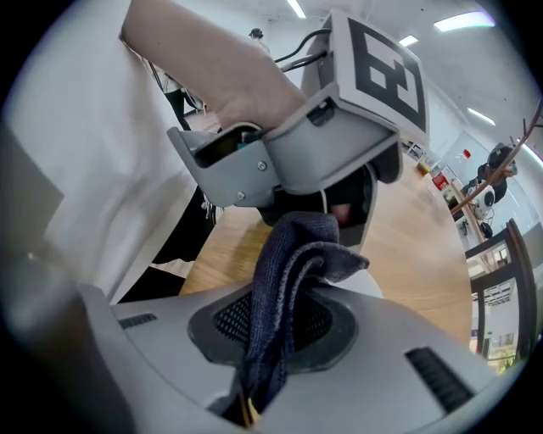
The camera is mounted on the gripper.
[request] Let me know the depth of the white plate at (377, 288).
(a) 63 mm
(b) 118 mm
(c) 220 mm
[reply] b
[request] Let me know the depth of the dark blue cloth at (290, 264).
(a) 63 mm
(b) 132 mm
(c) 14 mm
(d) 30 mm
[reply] a
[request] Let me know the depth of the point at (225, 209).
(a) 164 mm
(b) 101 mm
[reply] a
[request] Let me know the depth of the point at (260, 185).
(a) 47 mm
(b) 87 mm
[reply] b
